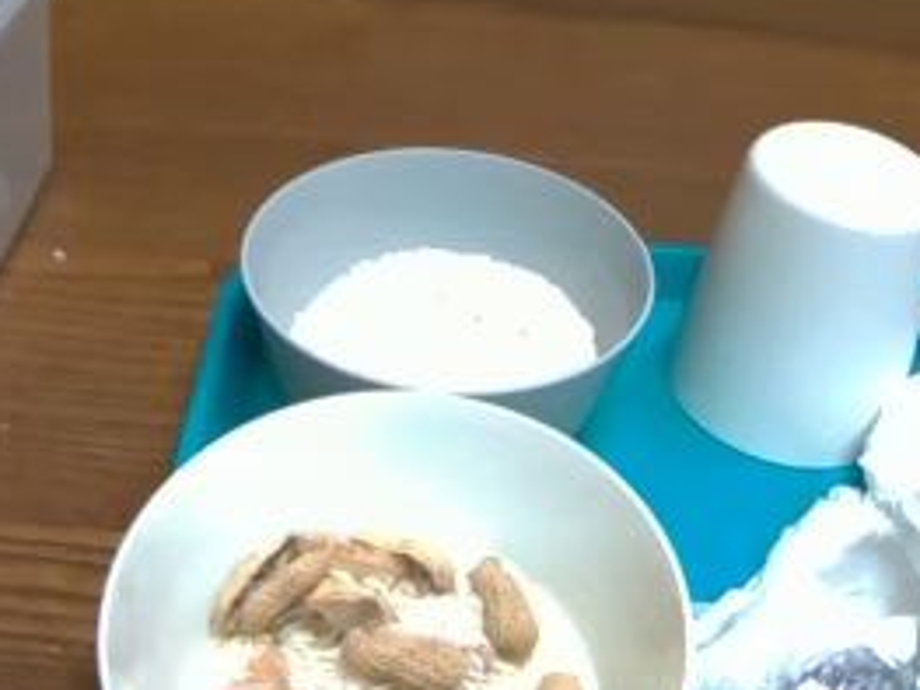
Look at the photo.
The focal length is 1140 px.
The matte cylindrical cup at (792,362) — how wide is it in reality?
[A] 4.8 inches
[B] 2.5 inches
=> [B] 2.5 inches
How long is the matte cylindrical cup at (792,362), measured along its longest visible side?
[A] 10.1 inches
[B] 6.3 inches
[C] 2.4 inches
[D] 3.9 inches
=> [D] 3.9 inches
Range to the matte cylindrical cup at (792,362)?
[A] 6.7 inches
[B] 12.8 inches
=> [B] 12.8 inches
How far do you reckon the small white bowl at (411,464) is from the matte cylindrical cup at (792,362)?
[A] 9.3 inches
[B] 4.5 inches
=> [B] 4.5 inches
